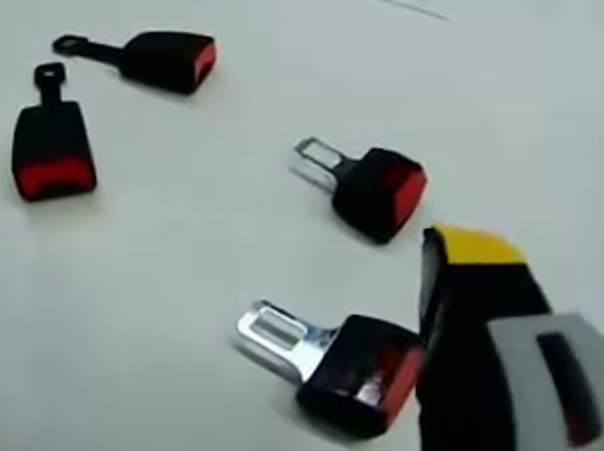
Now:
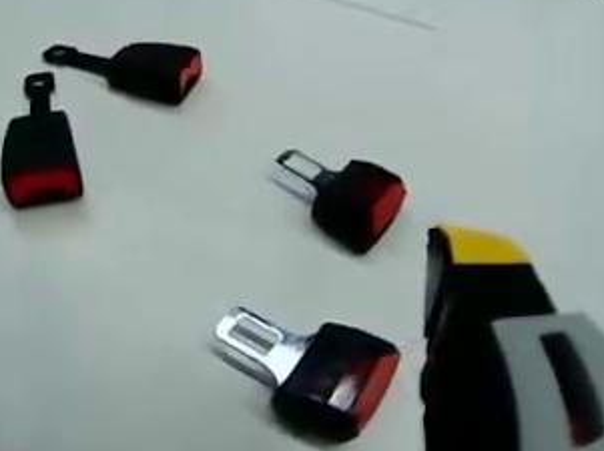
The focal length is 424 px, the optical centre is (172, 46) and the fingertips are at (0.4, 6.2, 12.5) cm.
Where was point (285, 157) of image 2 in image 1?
[304, 145]
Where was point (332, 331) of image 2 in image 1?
[357, 323]
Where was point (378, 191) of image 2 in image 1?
[399, 179]
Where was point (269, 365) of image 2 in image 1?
[294, 361]
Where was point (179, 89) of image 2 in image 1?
[193, 77]
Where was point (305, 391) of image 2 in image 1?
[331, 386]
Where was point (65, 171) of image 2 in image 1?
[78, 162]
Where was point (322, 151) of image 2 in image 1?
[341, 139]
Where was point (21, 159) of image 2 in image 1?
[32, 150]
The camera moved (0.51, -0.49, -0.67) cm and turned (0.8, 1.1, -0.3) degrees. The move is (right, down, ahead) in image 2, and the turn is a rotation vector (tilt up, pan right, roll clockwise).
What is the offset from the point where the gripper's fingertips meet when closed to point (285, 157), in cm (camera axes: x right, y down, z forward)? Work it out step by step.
In image 1: (304, 145)
Lens distortion: too large to triangulate
Estimated depth ≈ 26.5 cm
Right of the camera ≈ 7.4 cm
Down from the camera ≈ 7.3 cm
Offset = (right, down, depth) - fingertips = (7.4, 7.3, 26.5) - (0.4, 6.2, 12.5) = (7.0, 1.1, 14.0) cm
Between the fingers? no
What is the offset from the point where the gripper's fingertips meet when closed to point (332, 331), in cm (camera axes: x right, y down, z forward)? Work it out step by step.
In image 1: (357, 323)
Lens distortion: too large to triangulate
Estimated depth ≈ 14.4 cm
Right of the camera ≈ 6.9 cm
Down from the camera ≈ 12.4 cm
Offset = (right, down, depth) - fingertips = (6.9, 12.4, 14.4) - (0.4, 6.2, 12.5) = (6.5, 6.2, 1.9) cm
Between the fingers? no
